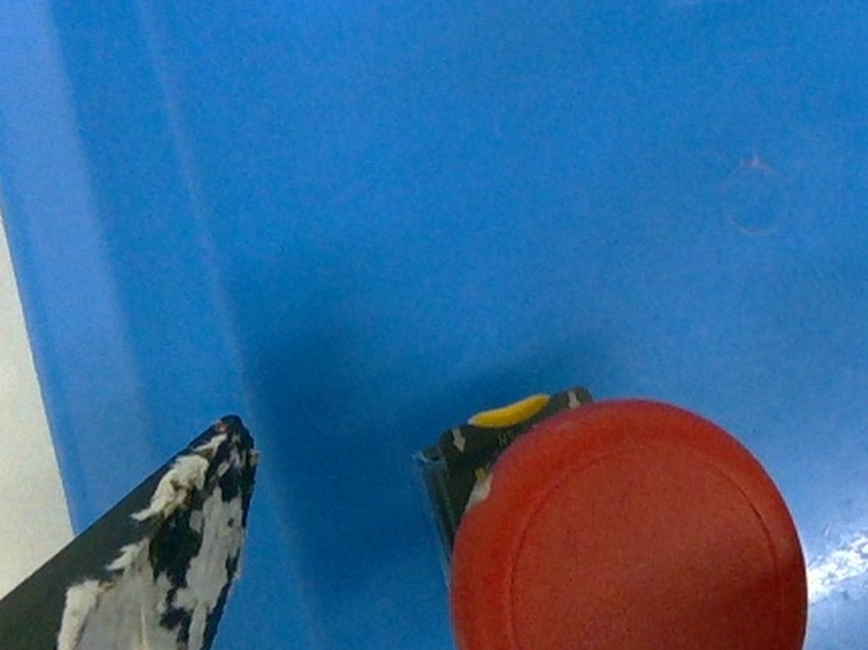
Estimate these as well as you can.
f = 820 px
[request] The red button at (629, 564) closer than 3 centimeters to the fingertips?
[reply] yep
